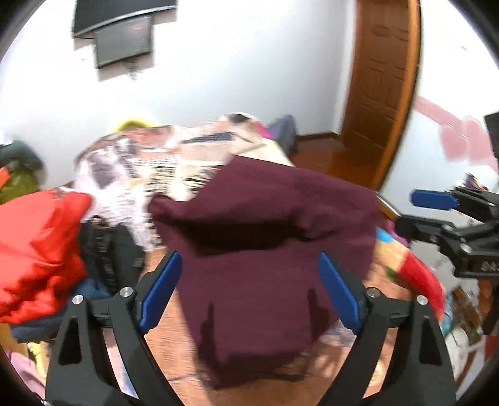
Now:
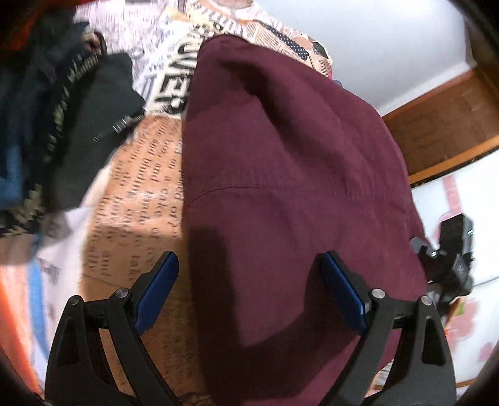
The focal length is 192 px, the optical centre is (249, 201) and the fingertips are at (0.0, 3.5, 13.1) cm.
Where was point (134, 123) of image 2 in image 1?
[143, 260]
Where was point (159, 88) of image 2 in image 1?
[146, 236]
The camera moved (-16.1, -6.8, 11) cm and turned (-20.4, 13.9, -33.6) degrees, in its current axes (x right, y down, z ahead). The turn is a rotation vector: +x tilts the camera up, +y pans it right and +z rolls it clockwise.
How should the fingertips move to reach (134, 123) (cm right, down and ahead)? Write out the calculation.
Match in image 1: (143, 260)
Lens distortion: too large to triangulate
Estimated depth ≈ 13.5 cm
Right of the camera ≈ -10.0 cm
Down from the camera ≈ -6.7 cm
Offset = (right, down, depth) − fingertips = (-10.0, -6.7, 13.5) − (0.0, 3.5, 13.1) = (-10.0, -10.2, 0.4) cm
Between the fingers? no
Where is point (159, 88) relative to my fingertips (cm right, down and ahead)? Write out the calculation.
Match in image 1: (146, 236)
Lens distortion: too large to triangulate
Estimated depth ≈ 15.6 cm
Right of the camera ≈ -9.3 cm
Down from the camera ≈ -11.6 cm
Offset = (right, down, depth) − fingertips = (-9.3, -11.6, 15.6) − (0.0, 3.5, 13.1) = (-9.3, -15.1, 2.5) cm
Between the fingers? no
